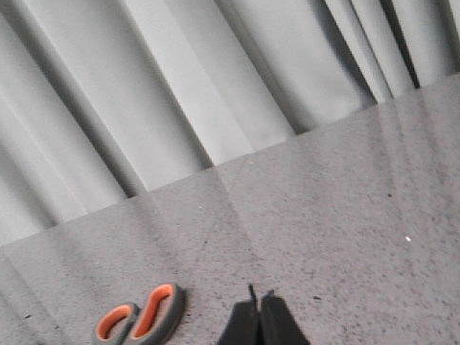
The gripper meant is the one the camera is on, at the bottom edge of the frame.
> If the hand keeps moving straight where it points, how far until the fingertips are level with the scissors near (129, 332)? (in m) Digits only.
0.200
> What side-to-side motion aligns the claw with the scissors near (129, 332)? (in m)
0.097 left
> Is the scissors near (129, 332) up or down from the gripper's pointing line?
down
